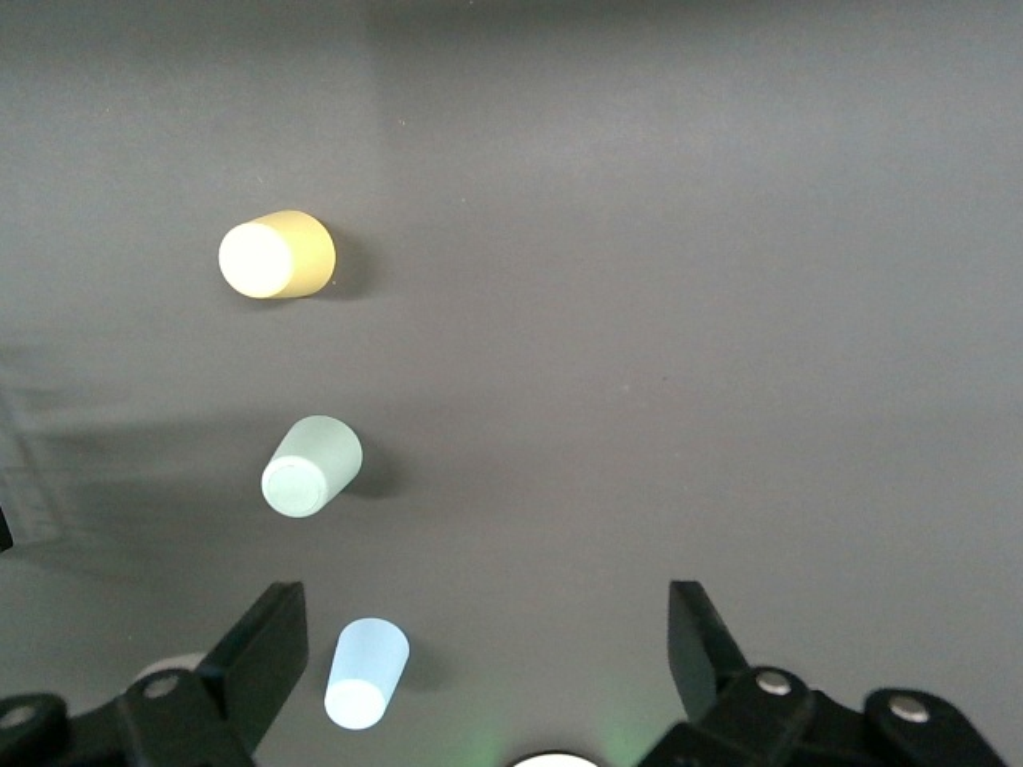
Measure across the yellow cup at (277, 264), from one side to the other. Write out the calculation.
Physical size ≈ 7.1 cm
Edge pixels: (277, 213), (277, 298)
Size in the image = 298 - 213 = 85 px
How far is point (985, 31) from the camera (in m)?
0.509
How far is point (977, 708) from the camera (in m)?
0.693
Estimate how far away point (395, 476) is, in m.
0.608
